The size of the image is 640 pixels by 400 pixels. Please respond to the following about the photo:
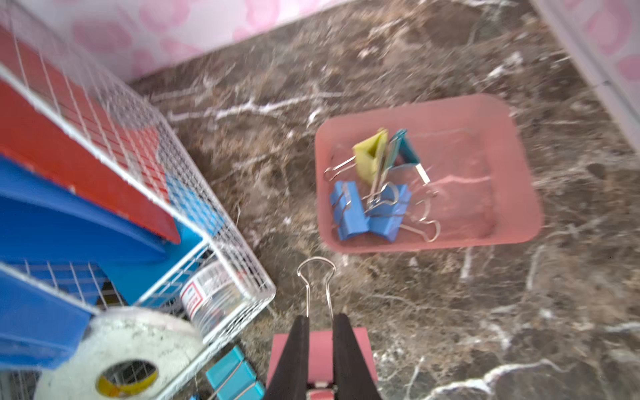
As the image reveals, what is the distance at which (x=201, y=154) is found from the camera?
0.309 metres

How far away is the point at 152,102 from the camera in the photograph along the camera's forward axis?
0.355m

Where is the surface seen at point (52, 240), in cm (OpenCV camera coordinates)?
(-19.7, 2.7, 16.6)

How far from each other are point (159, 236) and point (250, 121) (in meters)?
0.175

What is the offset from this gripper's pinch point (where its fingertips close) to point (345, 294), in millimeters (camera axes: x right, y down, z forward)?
(27, 38, 133)

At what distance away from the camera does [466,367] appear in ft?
0.638

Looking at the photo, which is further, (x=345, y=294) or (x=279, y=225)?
(x=279, y=225)

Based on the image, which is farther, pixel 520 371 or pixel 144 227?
pixel 144 227

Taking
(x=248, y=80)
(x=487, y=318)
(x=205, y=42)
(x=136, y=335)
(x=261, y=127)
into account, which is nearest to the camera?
(x=136, y=335)

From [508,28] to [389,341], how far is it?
1.213 feet

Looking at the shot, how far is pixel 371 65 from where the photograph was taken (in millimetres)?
298

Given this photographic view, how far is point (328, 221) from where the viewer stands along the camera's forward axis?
25.2 cm

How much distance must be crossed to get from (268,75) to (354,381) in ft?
1.152

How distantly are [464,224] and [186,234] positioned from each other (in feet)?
1.021

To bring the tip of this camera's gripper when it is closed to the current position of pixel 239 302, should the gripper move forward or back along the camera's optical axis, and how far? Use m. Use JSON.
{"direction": "forward", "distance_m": 0.089}

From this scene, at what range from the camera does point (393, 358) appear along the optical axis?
0.206 metres

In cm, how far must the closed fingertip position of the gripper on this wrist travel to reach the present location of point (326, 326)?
14.4

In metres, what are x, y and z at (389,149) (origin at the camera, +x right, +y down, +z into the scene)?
(0.067, -0.045, 0.208)

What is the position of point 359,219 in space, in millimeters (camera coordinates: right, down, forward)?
(41, 17, 219)

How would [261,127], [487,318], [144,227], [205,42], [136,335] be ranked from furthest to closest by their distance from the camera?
1. [205,42]
2. [261,127]
3. [144,227]
4. [487,318]
5. [136,335]

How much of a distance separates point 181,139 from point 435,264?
0.358 metres

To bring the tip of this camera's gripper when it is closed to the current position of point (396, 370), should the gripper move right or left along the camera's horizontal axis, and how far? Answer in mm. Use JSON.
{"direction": "right", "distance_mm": 71}

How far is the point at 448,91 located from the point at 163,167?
37.7cm

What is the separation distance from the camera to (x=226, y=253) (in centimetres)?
20.8

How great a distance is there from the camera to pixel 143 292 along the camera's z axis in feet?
0.700

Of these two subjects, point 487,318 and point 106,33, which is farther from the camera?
point 106,33

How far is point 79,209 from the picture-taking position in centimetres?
16.3
